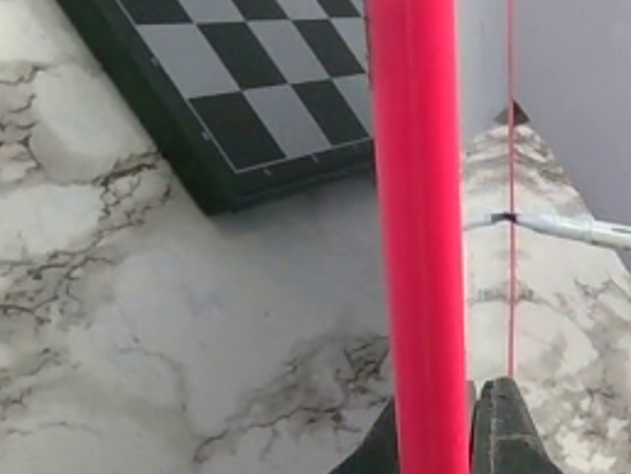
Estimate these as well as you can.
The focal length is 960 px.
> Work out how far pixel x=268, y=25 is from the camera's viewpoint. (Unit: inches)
18.5 inches
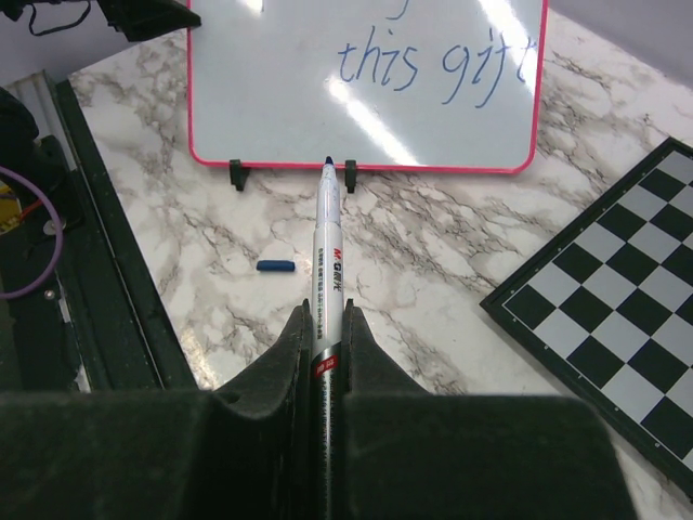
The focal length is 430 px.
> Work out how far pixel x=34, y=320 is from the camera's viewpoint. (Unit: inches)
18.8 inches
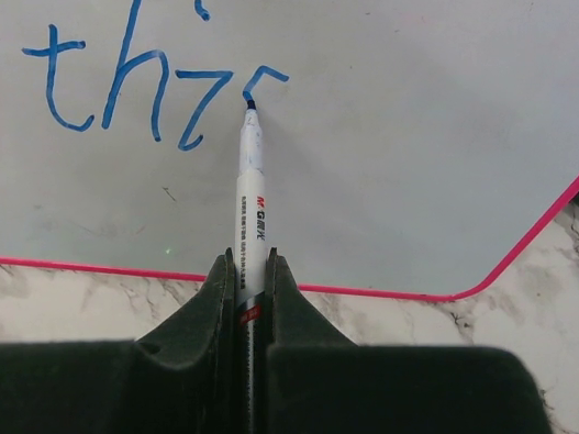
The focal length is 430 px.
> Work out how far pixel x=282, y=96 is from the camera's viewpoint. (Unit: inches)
5.9 inches
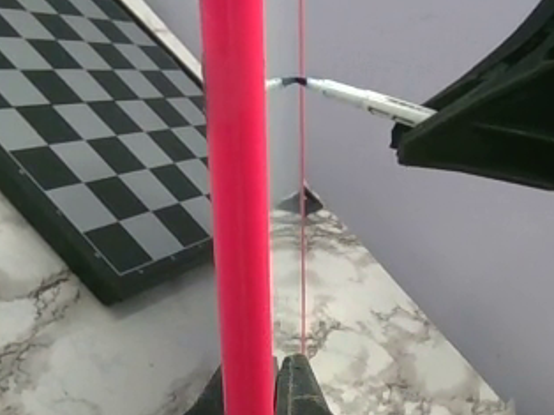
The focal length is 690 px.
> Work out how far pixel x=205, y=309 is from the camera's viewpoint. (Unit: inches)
18.7 inches
